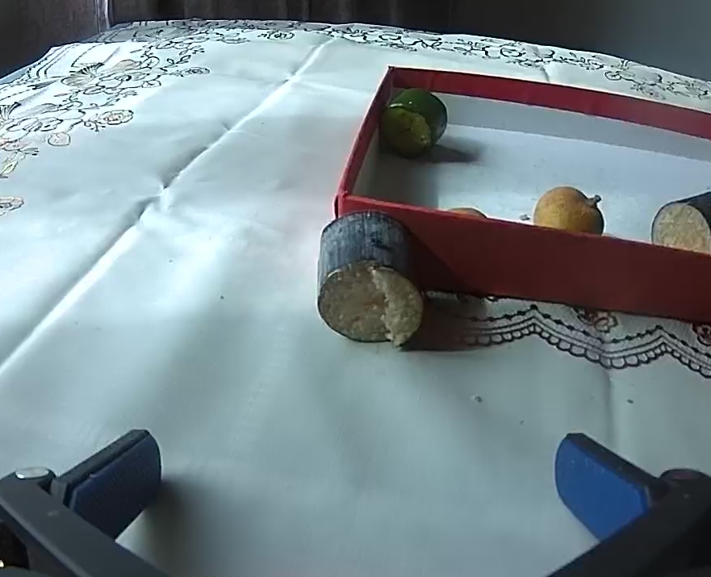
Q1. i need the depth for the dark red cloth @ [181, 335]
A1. not in this picture

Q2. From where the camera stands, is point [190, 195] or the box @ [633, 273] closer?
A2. the box @ [633, 273]

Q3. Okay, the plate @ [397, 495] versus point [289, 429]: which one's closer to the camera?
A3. not in the image

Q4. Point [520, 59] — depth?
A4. about 53.4 cm

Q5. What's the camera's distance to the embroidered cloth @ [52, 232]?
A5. about 25.3 cm

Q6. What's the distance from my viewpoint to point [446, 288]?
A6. about 22.8 cm

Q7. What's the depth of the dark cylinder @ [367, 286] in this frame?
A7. about 19.1 cm

